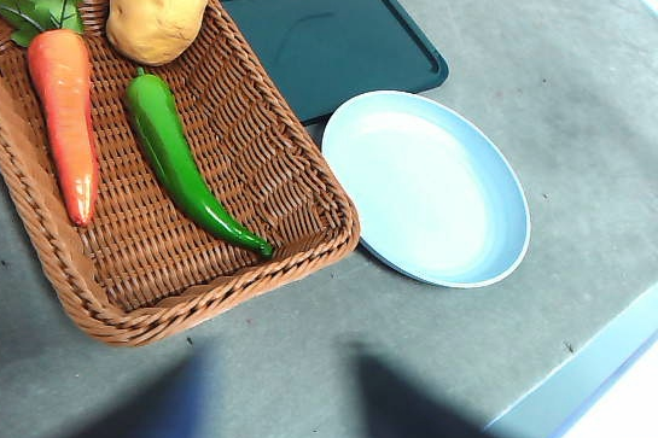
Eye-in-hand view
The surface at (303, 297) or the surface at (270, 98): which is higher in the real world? The surface at (270, 98)
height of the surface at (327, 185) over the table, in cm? Approximately 6.3 centimeters
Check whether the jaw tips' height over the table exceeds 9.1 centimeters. Yep
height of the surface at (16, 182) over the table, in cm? Approximately 6.4 centimeters
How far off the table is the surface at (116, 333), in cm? Approximately 6.4 centimeters
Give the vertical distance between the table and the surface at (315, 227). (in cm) Approximately 4.5 centimeters
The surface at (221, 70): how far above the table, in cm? Approximately 4.4 centimeters
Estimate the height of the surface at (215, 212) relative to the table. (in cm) Approximately 3.3 centimeters
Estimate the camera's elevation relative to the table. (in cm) Approximately 34.1 centimeters
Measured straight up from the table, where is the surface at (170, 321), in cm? Approximately 6.3 centimeters
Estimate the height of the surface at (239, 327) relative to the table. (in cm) Approximately 0.0 centimeters
